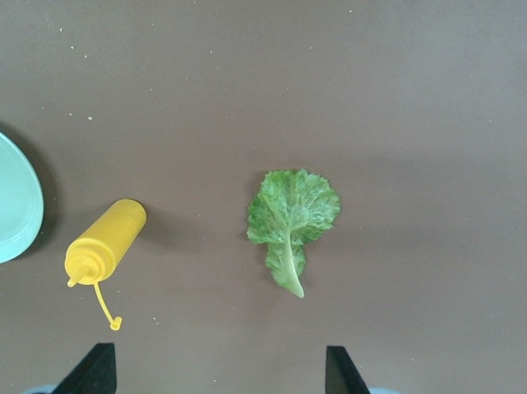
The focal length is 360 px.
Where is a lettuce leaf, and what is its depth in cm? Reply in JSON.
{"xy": [295, 205], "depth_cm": 45.8}
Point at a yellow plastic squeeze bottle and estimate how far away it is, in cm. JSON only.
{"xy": [98, 250], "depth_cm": 33.1}
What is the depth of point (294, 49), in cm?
40.6
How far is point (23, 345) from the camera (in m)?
0.552
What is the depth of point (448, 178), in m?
0.468
